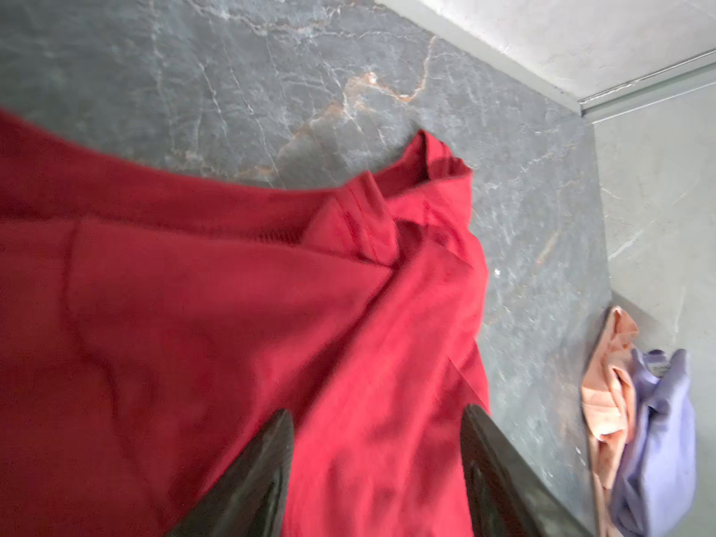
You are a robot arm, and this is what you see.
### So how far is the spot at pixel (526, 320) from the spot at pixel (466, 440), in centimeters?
21.5 centimetres.

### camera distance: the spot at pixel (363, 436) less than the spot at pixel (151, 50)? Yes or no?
No.

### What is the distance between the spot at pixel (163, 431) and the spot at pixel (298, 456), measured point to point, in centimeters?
4.4 centimetres.

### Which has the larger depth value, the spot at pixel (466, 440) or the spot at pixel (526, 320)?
The spot at pixel (526, 320).

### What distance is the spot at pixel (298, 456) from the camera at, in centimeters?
11.3 centimetres.

